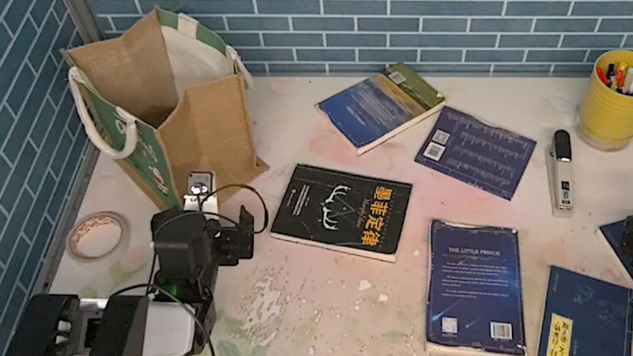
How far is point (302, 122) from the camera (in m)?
1.157
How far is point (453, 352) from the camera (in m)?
0.877
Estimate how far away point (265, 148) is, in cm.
112.6
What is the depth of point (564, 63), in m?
1.247
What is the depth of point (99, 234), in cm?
99.6
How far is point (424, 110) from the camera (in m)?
1.163
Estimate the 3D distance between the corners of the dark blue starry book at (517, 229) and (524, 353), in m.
0.198
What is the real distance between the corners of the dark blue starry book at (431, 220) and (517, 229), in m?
0.141
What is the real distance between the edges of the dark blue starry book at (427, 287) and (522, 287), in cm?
14.7
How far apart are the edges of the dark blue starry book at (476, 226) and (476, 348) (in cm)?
19.4
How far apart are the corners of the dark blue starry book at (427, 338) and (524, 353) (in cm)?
14.0
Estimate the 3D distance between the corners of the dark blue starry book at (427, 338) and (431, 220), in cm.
18.6
